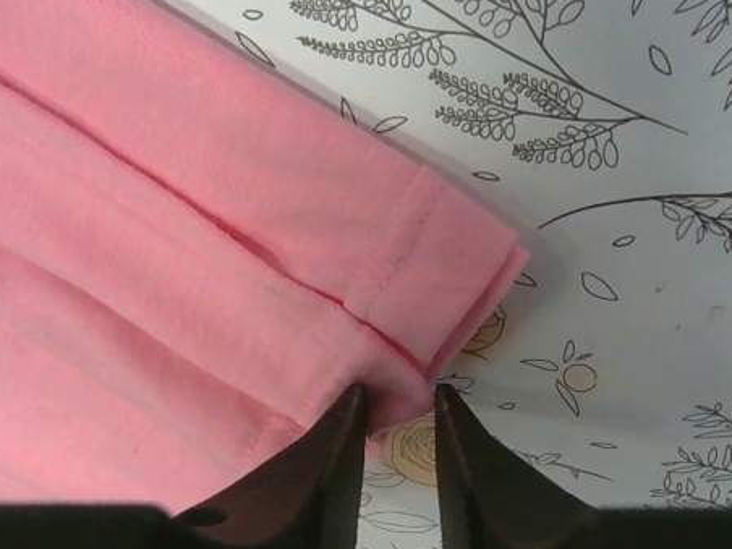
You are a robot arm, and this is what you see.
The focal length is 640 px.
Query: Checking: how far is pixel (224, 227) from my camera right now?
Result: 0.141 meters.
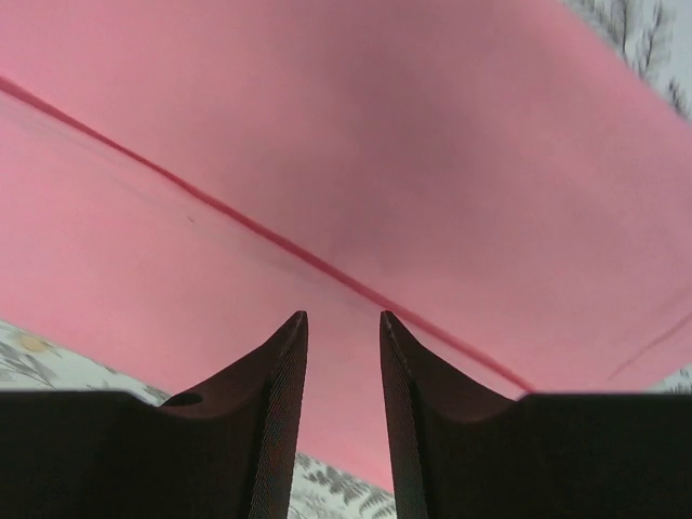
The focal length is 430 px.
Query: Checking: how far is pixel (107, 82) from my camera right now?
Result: 0.138 meters.
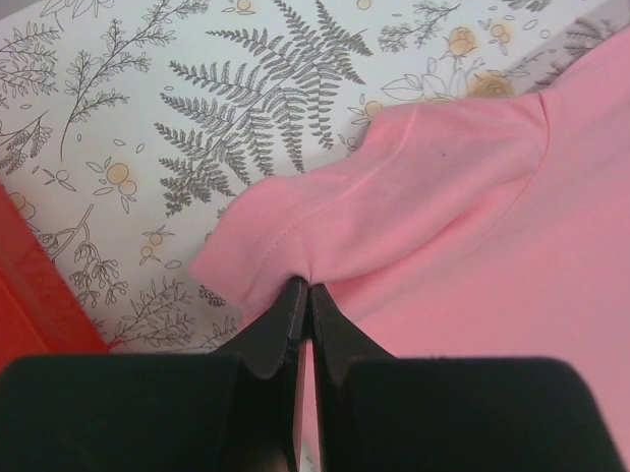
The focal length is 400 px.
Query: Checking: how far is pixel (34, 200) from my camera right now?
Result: 0.220 meters.
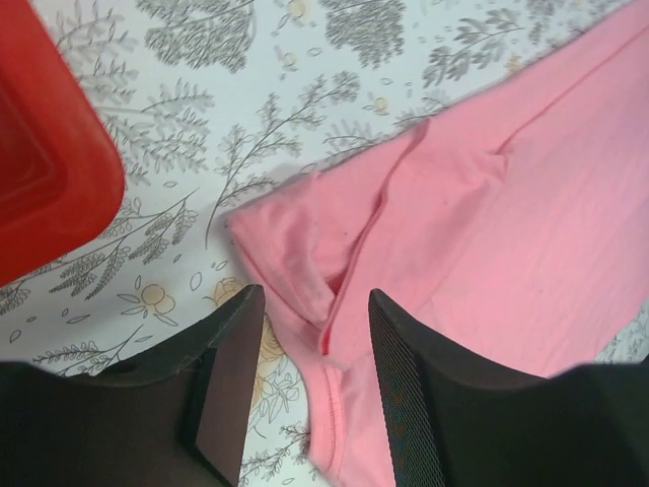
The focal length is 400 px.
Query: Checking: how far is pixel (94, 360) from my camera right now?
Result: 0.185 meters.
